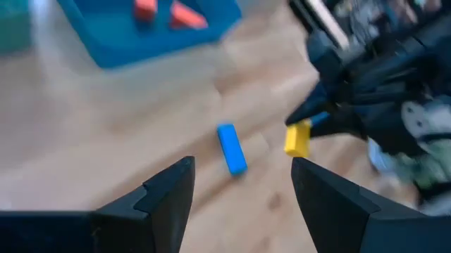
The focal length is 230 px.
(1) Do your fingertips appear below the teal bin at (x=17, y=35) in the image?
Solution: yes
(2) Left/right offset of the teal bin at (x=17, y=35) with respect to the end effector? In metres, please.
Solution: left 0.237 meters
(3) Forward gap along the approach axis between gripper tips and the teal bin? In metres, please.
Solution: 0.168 meters
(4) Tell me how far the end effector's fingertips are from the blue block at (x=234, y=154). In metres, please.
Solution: 0.239 meters
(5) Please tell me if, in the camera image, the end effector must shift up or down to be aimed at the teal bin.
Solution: up
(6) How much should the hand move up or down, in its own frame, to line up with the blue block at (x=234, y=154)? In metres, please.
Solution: down 0.101 meters
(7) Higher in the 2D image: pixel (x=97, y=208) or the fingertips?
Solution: the fingertips
